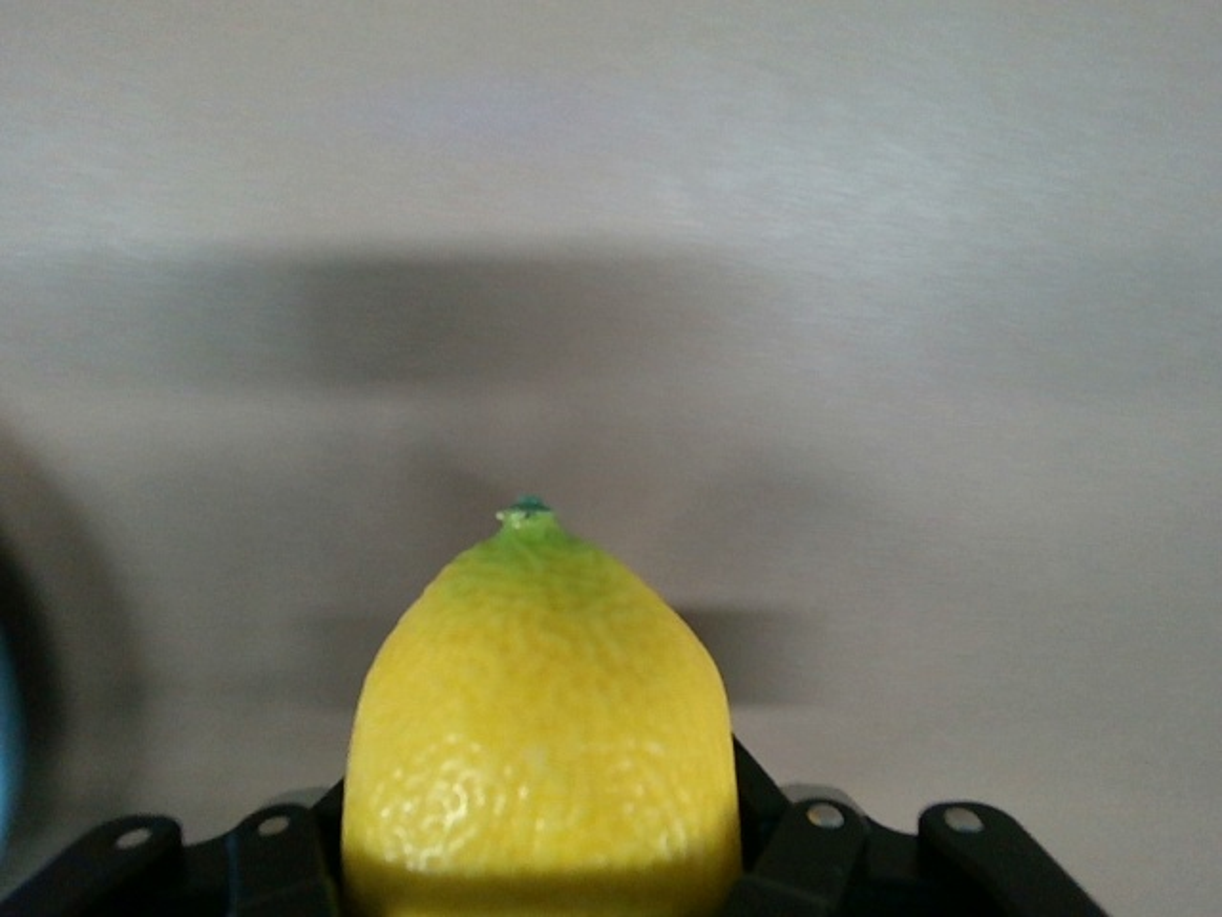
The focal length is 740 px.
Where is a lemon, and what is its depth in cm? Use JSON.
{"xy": [541, 755], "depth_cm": 9.0}
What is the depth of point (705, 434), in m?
0.179
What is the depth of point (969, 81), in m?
0.158
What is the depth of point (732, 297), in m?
0.171
